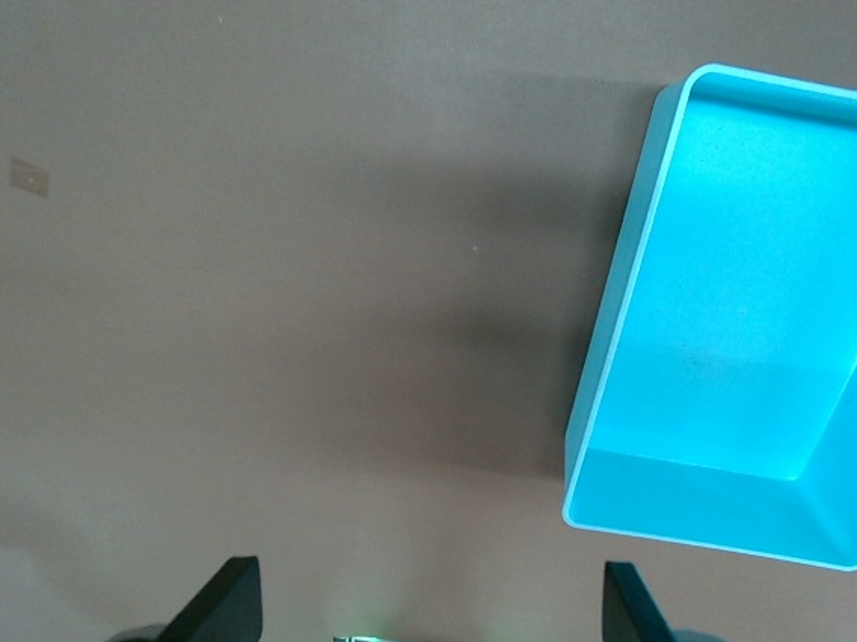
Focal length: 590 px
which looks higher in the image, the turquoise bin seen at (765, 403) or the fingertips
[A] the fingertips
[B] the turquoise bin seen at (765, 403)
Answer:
B
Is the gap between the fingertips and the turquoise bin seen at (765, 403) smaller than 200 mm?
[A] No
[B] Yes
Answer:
A
